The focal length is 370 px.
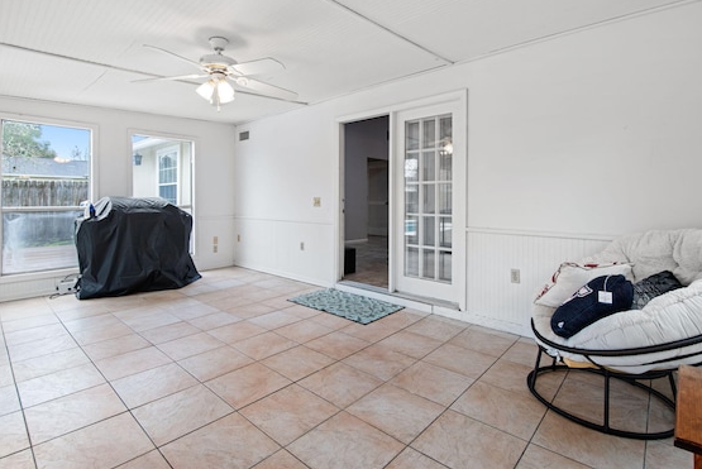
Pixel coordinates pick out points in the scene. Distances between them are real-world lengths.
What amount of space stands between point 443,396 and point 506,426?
0.40m

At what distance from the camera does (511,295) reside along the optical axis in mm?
3443

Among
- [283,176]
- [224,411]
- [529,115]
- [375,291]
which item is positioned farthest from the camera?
[283,176]

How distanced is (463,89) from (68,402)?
3.96 m

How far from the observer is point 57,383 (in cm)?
243

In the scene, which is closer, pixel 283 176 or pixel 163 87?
pixel 163 87

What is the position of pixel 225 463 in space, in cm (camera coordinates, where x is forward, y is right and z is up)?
(174, -59, -108)

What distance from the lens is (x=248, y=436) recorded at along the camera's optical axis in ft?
6.34

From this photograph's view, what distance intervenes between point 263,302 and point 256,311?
1.11ft

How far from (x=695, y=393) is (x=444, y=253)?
2.98 metres

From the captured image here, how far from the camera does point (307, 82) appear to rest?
416 cm

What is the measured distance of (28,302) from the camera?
433cm

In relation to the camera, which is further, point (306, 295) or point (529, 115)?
point (306, 295)

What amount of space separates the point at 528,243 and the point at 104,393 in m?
3.41

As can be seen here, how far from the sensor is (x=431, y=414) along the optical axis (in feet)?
7.09

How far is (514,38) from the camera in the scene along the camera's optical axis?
10.2ft

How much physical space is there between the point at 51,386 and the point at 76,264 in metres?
3.21

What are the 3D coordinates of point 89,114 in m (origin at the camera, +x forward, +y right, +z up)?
(4.94, -3.56, 1.63)

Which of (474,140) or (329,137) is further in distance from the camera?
(329,137)

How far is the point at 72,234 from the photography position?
4996 mm

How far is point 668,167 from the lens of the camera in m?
2.69

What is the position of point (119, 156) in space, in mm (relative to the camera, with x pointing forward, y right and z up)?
(5224, -3320, 1124)

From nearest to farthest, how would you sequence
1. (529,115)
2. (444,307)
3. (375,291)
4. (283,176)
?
(529,115)
(444,307)
(375,291)
(283,176)
